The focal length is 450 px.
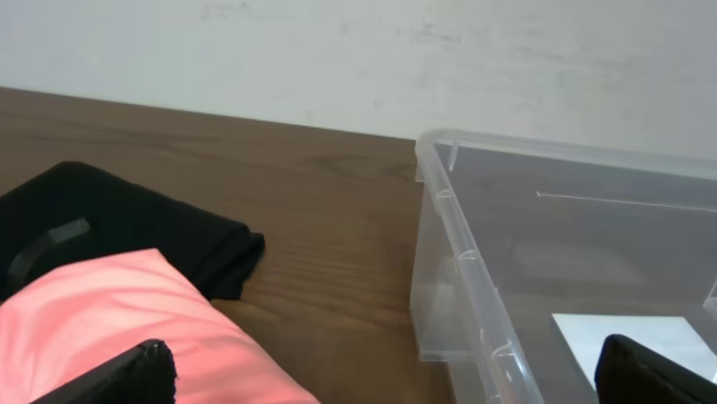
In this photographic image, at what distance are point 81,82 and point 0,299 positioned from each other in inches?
15.17

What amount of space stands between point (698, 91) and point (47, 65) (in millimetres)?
842

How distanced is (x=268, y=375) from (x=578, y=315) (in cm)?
25.4

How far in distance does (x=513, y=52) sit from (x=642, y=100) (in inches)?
7.54

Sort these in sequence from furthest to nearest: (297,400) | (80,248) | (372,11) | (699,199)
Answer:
1. (372,11)
2. (699,199)
3. (80,248)
4. (297,400)

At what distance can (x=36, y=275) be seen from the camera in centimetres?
26.9

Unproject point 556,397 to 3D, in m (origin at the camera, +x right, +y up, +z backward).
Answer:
(0.131, -0.130, -0.287)

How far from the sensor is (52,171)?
358 millimetres

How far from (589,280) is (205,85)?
1.630ft

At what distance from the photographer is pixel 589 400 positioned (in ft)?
0.94

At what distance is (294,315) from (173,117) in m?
0.37

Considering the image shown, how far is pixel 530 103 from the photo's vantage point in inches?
22.72

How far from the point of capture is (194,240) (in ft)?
1.06

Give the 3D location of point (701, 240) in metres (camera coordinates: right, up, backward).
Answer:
(0.287, -0.032, -0.356)

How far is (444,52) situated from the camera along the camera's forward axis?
0.55 meters

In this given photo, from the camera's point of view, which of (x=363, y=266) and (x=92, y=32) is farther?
(x=92, y=32)

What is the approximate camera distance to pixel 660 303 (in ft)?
1.24

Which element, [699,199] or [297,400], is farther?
[699,199]

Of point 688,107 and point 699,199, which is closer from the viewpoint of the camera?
point 699,199

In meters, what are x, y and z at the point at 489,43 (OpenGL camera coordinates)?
(0.161, 0.196, -0.541)

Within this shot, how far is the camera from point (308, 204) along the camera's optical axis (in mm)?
449

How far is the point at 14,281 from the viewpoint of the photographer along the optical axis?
271 millimetres

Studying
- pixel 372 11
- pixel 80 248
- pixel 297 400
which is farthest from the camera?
pixel 372 11
